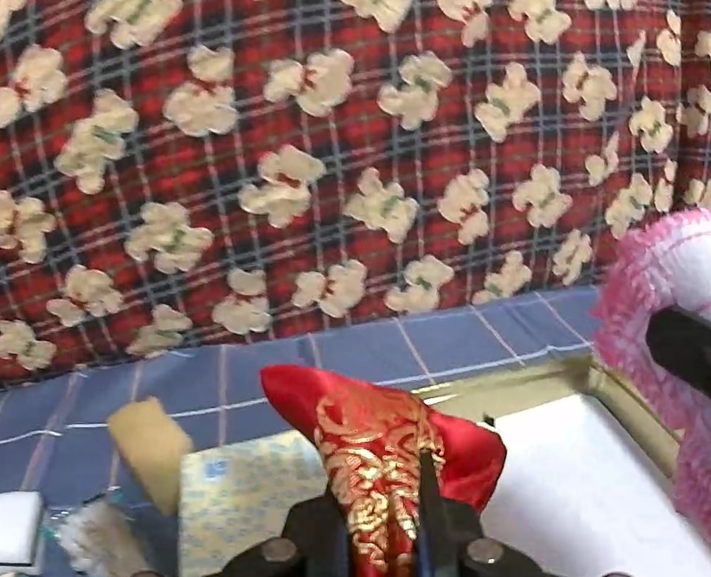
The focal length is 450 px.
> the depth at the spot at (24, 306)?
about 34 centimeters
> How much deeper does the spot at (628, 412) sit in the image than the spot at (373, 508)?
about 19 centimeters
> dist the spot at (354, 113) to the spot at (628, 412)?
about 33 centimeters
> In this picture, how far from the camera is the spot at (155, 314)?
about 40 centimeters
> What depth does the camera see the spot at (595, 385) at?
about 31 centimeters
